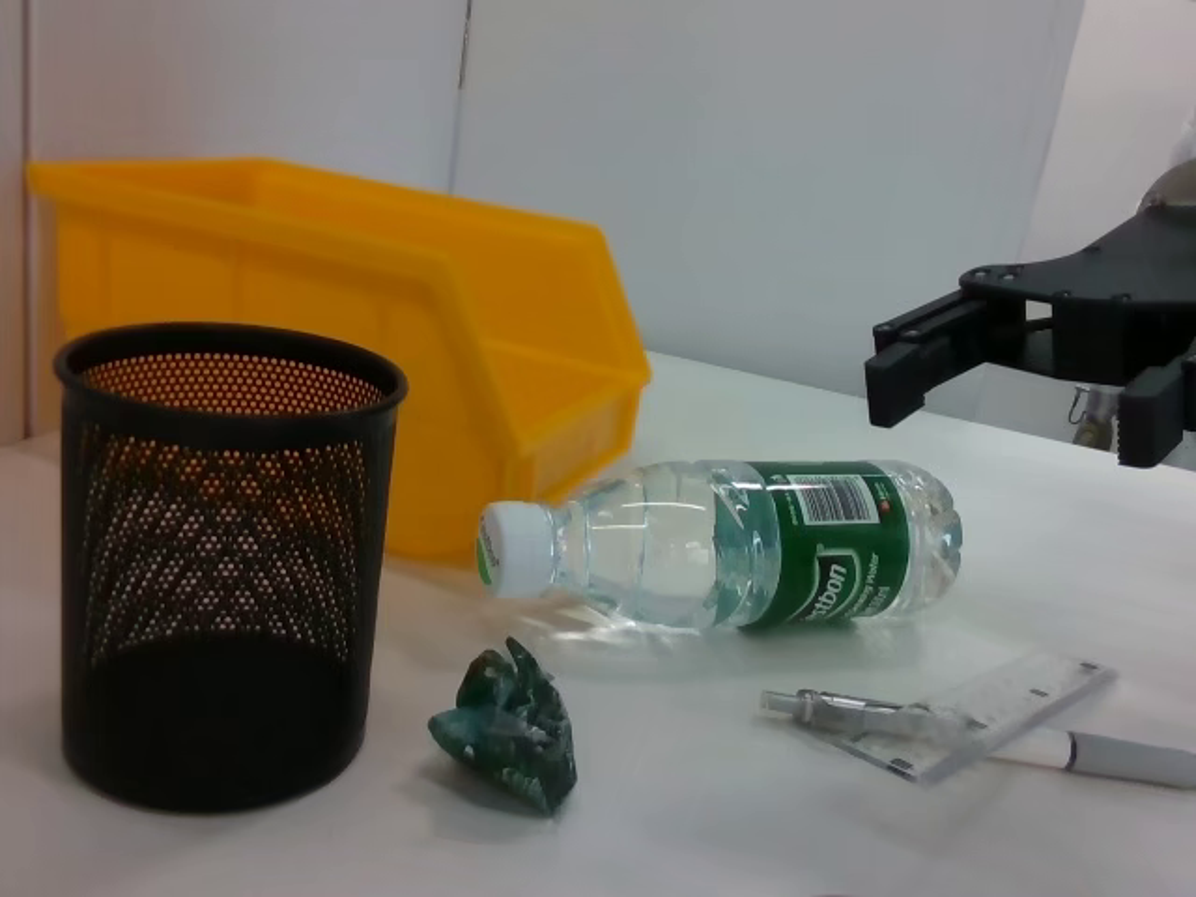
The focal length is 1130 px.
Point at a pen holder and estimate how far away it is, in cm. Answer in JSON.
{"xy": [227, 449], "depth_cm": 25.3}
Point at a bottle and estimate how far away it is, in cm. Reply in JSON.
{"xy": [683, 542], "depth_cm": 38.2}
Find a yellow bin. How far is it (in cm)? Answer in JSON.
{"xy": [496, 303], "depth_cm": 52.7}
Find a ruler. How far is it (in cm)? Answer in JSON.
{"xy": [1011, 699], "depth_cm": 37.6}
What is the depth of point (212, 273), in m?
0.423
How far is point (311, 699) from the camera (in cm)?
29.0
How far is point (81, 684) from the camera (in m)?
0.280
